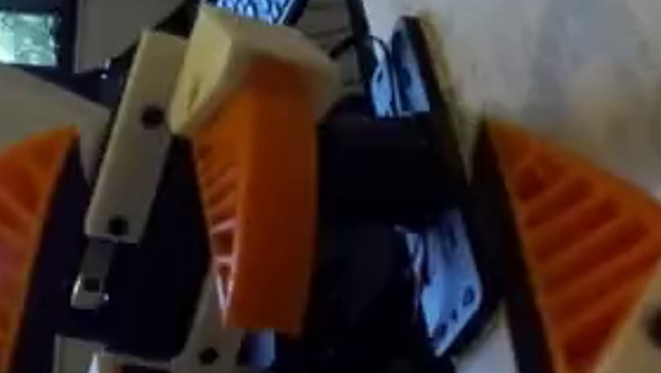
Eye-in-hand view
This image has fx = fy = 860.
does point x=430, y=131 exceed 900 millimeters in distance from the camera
No
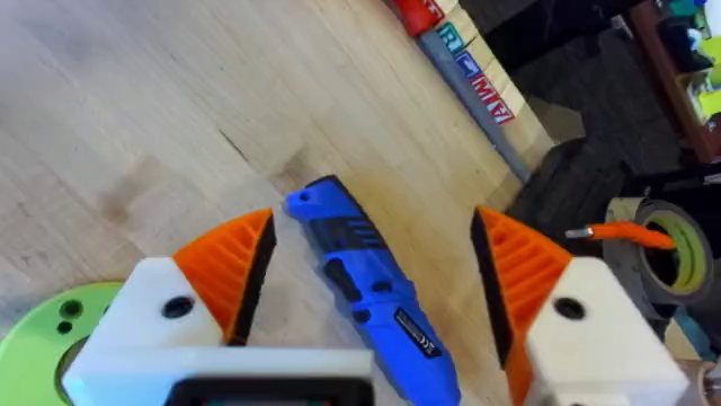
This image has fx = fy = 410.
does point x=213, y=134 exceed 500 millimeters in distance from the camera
No
